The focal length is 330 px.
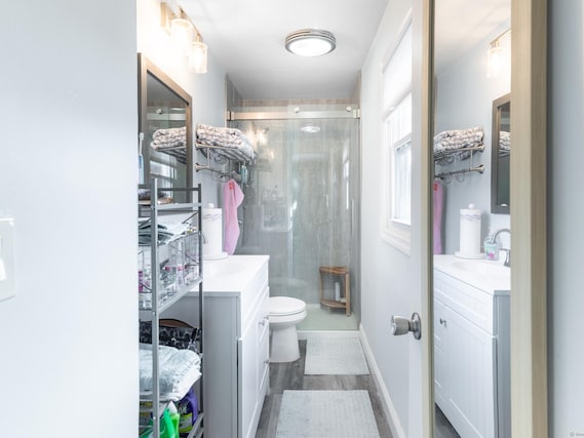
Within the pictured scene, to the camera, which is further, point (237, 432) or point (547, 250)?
point (237, 432)

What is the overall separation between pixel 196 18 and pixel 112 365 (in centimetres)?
215

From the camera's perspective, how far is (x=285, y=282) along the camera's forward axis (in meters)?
3.17

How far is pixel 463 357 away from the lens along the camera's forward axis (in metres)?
0.72

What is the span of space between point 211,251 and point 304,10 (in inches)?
65.6

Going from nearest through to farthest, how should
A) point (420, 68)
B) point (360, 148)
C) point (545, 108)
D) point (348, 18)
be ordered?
point (545, 108), point (420, 68), point (348, 18), point (360, 148)

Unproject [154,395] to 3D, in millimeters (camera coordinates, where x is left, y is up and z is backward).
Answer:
(427, -549, -1028)

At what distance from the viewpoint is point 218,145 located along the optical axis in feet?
7.50

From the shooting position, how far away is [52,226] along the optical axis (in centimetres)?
56

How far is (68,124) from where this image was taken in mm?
592

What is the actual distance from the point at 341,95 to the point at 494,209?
3190 mm

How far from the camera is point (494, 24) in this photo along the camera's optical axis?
1.89 feet

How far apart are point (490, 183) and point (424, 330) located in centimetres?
42

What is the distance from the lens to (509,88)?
52cm

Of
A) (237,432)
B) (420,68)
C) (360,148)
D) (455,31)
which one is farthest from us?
(360,148)

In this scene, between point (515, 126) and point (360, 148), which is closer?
point (515, 126)

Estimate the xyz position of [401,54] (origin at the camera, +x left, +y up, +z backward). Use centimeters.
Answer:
(-59, 88, -176)

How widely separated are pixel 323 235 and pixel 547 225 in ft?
8.86

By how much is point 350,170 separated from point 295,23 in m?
1.38

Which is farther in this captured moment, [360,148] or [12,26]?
[360,148]

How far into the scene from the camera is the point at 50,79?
0.55 meters

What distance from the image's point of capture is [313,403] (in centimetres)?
209

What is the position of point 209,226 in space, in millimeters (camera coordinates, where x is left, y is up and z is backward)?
(564, -50, -2270)
